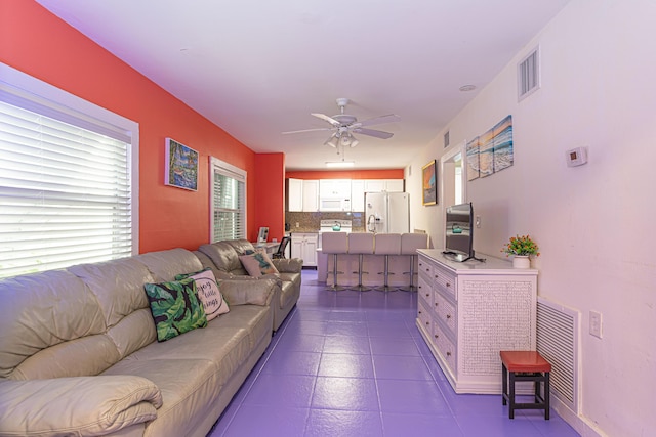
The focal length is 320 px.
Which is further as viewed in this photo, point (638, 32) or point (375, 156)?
point (375, 156)

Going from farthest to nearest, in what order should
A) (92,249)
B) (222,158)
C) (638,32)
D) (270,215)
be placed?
(270,215) > (222,158) > (92,249) > (638,32)

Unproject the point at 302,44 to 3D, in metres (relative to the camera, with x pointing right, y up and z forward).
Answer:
(-0.20, 1.36, 2.52)

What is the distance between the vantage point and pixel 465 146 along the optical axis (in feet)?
12.9

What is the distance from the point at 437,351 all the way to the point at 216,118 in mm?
3880

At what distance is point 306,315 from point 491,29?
3597 mm

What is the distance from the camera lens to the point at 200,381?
169cm

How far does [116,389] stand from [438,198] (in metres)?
4.87

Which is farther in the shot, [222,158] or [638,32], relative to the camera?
[222,158]

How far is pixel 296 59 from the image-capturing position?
277 cm

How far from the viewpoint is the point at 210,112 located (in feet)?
13.6

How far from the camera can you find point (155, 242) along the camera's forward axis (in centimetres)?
317

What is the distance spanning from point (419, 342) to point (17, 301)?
316 centimetres

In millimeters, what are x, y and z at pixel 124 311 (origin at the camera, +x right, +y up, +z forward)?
(-1325, -607, 2107)

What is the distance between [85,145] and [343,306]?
11.8 feet

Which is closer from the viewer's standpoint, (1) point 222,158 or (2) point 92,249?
(2) point 92,249

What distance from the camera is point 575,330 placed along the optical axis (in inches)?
77.0

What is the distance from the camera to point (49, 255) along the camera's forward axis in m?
2.13

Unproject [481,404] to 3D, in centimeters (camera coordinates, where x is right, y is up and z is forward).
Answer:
(107, -130, 225)

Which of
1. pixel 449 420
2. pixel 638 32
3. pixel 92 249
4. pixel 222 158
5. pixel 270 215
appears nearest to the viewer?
pixel 638 32

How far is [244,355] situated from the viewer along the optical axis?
234 cm

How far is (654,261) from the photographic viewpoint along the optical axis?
1.47 meters

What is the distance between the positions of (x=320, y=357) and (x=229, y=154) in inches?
141
